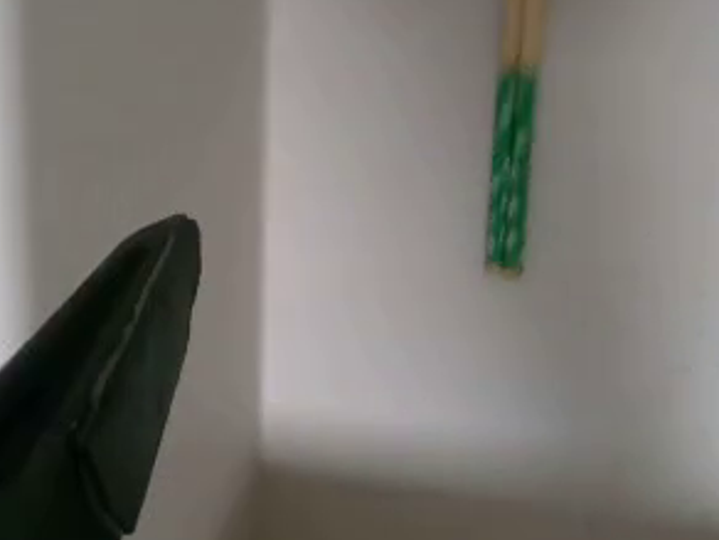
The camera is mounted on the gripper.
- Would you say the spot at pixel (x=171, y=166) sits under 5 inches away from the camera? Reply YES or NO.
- NO
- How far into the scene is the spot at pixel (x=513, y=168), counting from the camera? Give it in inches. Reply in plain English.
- It's about 11.7 inches away.
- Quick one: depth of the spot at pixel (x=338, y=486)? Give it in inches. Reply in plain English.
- Estimated at 13.9 inches.
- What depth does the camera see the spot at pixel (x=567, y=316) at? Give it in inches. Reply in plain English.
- Estimated at 12.2 inches.
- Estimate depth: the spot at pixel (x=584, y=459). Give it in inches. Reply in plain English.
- Looks like 12.6 inches.
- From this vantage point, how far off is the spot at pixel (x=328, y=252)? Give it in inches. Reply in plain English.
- That's 12.9 inches.
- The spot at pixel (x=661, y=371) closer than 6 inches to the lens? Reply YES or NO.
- NO
